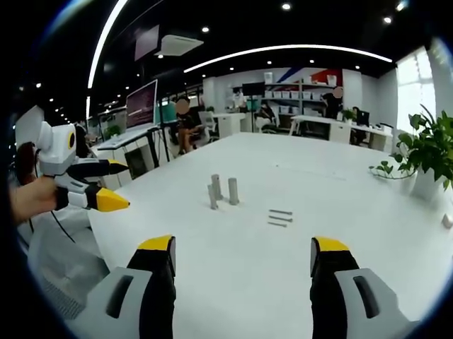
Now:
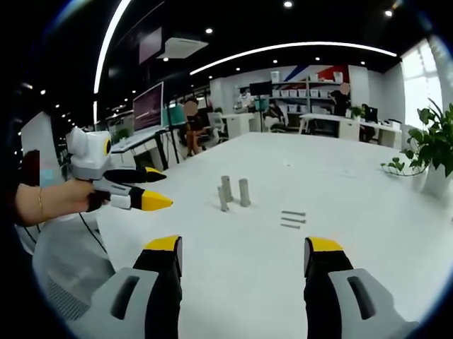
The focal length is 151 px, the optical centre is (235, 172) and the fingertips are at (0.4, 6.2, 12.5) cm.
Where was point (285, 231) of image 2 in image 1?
[272, 229]
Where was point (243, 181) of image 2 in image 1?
[233, 180]
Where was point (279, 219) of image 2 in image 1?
[266, 218]
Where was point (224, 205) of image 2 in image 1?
[213, 203]
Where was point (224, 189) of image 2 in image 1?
[213, 188]
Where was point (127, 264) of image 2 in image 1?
[121, 264]
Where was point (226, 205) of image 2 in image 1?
[216, 203]
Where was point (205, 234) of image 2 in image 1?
[195, 232]
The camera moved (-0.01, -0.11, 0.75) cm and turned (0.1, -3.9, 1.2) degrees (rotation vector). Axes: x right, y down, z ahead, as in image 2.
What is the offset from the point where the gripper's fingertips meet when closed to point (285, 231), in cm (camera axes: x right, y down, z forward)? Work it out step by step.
Match in image 1: (272, 229)
Lens distortion: small
With the camera's turn undone = (272, 229) rotated by (-0.1, 3.9, -1.2) degrees = (284, 230)
Disparity in x = 284 - 285 = -1 px, too small to triangulate
Depth ≈ 26.0 cm
Right of the camera ≈ 9.4 cm
Down from the camera ≈ 11.2 cm
Offset = (right, down, depth) - fingertips = (9.4, 11.2, 26.0) - (0.4, 6.2, 12.5) = (9.0, 5.0, 13.5) cm
Between the fingers? no
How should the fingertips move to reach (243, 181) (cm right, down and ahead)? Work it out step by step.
Match in image 1: (233, 180)
Lens distortion: small
With the camera's turn undone = (233, 180) rotated by (-0.1, 3.9, -1.2) degrees = (243, 180)
Disparity in y = 180 - 181 = -1 px, too small to triangulate
Depth ≈ 32.3 cm
Right of the camera = (x - centre x) · depth / focal length = (243 - 235) · 32.3 / 151 = 1.7 cm
Down from the camera = (y - centre y) · depth / focal length = (181 - 172) · 32.3 / 151 = 1.9 cm
Offset = (right, down, depth) - fingertips = (1.7, 1.9, 32.3) - (0.4, 6.2, 12.5) = (1.3, -4.3, 19.8) cm
Between the fingers? no
